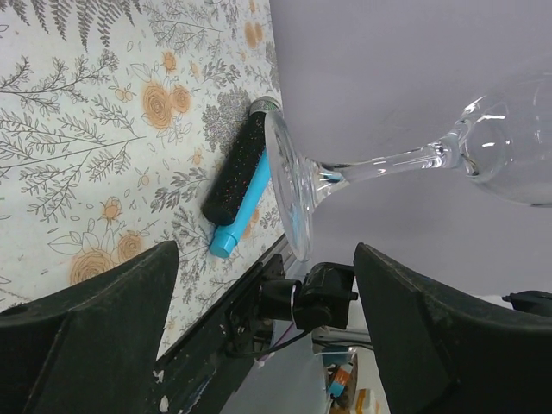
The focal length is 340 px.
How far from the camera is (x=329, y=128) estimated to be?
697 mm

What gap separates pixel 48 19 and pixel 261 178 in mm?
296

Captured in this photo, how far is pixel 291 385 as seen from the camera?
665 mm

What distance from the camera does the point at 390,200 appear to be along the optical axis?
0.696 meters

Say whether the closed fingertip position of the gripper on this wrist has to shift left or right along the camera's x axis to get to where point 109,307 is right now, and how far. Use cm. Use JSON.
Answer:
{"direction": "left", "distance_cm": 4.0}

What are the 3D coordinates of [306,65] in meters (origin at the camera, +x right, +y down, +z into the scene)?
(0.075, -0.289, 0.677)

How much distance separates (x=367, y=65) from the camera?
0.639 metres

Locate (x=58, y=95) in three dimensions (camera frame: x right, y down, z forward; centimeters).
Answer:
(-15.0, -8.1, 23.7)

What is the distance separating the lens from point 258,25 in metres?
0.568

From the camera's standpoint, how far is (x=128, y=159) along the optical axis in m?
0.297

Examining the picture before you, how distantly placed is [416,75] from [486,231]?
323mm

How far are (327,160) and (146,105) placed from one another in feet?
1.533

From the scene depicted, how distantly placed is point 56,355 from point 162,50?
34.2 cm

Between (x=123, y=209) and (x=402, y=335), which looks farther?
(x=123, y=209)

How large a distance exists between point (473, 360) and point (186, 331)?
35.2cm

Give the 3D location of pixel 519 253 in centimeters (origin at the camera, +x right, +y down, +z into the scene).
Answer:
(46.9, 8.1, 62.7)

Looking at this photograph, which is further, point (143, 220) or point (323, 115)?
point (323, 115)

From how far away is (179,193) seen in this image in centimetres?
36.2

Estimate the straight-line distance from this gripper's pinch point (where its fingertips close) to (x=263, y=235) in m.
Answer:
0.413

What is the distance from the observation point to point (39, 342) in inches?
2.39

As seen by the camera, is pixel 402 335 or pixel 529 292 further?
pixel 529 292

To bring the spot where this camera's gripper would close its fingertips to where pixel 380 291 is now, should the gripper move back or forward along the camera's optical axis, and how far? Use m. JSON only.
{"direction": "back", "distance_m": 0.032}

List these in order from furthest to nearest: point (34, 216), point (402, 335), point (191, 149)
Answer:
point (191, 149), point (34, 216), point (402, 335)

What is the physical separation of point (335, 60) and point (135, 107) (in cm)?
47.4

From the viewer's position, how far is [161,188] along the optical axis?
13.20 inches

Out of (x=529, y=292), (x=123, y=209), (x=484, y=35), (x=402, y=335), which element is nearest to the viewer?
(x=402, y=335)

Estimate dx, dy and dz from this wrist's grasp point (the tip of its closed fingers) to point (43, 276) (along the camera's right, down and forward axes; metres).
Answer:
(-0.150, 0.026, 0.075)
